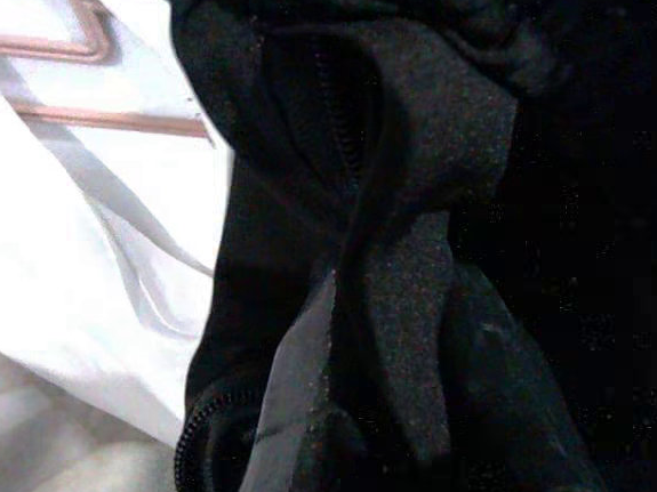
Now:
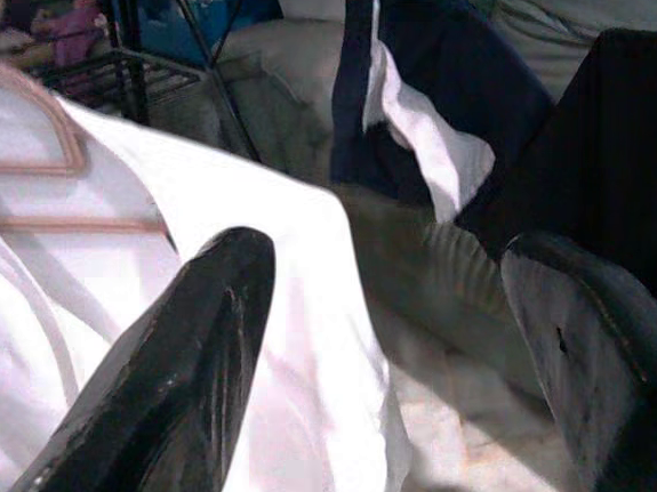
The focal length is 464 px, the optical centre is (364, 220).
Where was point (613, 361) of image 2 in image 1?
on the gripper
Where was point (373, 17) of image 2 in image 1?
out of view
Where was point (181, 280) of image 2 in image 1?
on the gripper
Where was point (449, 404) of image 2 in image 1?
hidden
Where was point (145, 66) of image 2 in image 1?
out of view
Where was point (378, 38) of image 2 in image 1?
out of view
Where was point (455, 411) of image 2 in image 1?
hidden
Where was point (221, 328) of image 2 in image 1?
on the gripper
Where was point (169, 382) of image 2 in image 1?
on the gripper
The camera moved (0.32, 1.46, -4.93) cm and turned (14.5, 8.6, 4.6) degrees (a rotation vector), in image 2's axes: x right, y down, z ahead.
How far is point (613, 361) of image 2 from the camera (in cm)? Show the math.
In image 1: it moves with the camera, so can't triangulate
Estimated depth ≈ 6.3 cm
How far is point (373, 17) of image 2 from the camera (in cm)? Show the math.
In image 1: out of view, so can't triangulate
Estimated depth ≈ 44.1 cm
